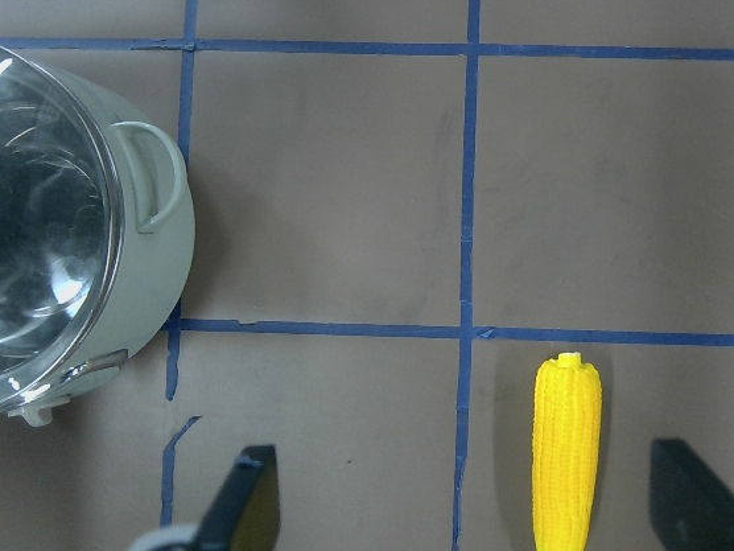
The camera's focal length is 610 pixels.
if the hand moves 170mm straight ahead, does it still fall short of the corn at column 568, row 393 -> yes
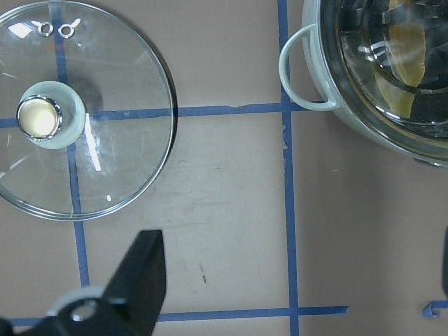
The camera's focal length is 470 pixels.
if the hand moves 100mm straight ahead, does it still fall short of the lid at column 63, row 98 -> yes
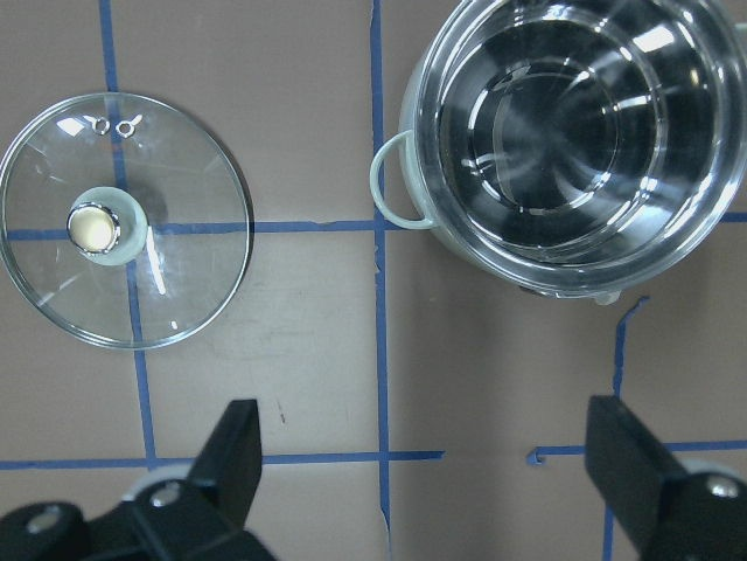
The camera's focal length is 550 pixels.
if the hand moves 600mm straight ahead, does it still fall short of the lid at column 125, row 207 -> no
